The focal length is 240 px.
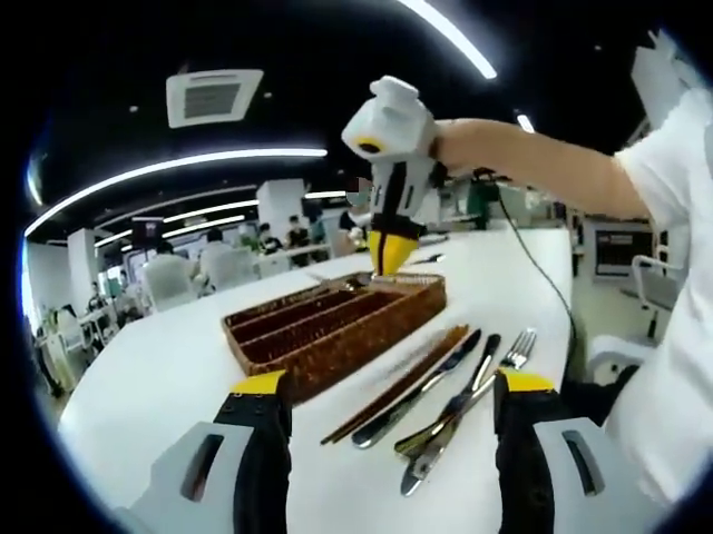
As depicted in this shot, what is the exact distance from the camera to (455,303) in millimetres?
407

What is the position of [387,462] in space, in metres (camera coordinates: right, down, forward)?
(0.003, 0.129, 0.125)

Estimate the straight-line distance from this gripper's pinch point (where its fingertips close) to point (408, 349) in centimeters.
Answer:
16.4

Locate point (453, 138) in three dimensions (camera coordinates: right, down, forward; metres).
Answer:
(0.072, -0.139, 0.203)

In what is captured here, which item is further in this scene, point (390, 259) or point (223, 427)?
point (390, 259)

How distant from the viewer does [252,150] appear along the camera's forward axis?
2725mm

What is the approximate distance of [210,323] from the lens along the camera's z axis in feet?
1.535

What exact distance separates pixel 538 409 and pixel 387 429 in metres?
0.130

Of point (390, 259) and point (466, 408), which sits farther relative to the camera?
point (390, 259)

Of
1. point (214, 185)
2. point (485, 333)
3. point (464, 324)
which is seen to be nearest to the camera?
point (485, 333)

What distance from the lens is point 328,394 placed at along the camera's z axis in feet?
0.690

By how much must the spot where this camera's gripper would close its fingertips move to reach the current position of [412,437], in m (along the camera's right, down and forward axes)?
(0.025, 0.069, 0.019)

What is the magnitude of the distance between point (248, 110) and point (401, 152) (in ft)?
9.888

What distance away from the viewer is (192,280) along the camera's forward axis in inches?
64.89

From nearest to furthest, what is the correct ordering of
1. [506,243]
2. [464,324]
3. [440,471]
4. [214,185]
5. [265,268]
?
[440,471] → [464,324] → [506,243] → [265,268] → [214,185]

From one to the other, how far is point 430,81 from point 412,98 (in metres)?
3.000

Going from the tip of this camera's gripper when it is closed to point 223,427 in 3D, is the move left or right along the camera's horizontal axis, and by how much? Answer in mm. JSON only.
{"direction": "left", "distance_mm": 55}

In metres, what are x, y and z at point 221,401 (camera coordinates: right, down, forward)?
(-0.183, 0.142, 0.192)

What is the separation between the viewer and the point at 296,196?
4.027 meters

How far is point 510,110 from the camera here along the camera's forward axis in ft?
8.576

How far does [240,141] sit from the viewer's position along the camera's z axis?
97.60 inches

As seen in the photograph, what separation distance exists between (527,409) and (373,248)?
0.674 feet

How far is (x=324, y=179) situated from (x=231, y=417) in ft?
15.709

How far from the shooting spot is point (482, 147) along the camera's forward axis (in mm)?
205

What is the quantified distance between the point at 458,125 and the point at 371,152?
0.098 meters

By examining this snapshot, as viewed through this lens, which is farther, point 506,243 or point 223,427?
point 506,243

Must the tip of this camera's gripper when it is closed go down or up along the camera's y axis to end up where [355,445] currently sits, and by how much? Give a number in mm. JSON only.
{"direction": "down", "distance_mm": 78}
